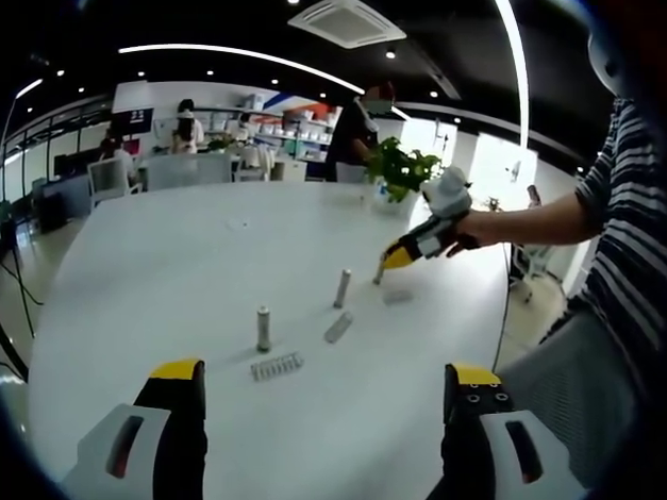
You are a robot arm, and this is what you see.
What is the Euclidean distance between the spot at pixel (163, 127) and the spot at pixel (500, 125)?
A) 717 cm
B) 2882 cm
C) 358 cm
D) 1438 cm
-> A
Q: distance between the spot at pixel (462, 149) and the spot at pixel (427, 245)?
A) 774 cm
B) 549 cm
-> B
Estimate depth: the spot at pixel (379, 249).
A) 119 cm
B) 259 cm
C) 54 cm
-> C
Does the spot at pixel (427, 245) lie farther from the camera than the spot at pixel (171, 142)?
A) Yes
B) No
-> B
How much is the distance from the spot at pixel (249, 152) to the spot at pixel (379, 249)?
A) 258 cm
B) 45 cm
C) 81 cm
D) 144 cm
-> A
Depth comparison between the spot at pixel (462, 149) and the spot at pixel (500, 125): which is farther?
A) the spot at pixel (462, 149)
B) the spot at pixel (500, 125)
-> A
